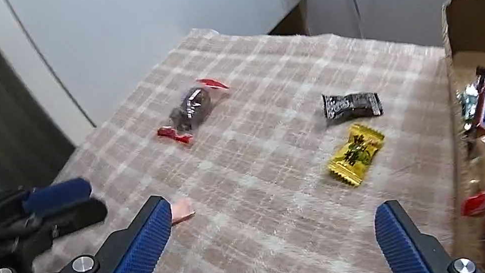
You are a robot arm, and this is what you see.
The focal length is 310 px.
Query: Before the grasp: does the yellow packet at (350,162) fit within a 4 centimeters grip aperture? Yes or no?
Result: yes
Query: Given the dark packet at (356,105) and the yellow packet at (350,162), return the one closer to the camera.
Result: The yellow packet, by the look of it.
